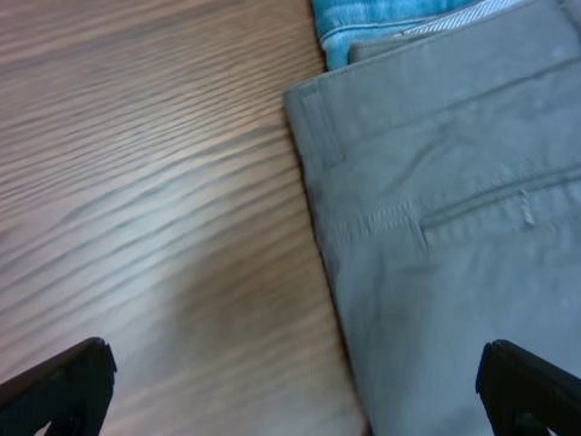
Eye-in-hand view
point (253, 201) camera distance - 249 mm
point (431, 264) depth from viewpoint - 231 mm
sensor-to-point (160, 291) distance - 238 mm
